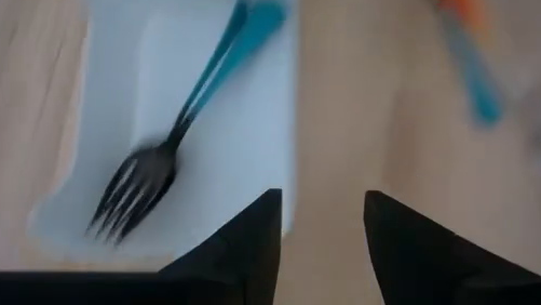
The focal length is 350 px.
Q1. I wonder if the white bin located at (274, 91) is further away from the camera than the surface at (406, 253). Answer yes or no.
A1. Yes.

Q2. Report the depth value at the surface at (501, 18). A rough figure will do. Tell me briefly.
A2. 0.23 m.

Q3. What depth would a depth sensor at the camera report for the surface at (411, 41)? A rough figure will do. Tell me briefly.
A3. Close to 0.24 m.

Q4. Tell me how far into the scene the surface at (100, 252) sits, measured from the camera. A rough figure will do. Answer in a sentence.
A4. I'd say 0.26 m.

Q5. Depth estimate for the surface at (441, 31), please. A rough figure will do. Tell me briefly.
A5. Depth: 0.24 m.

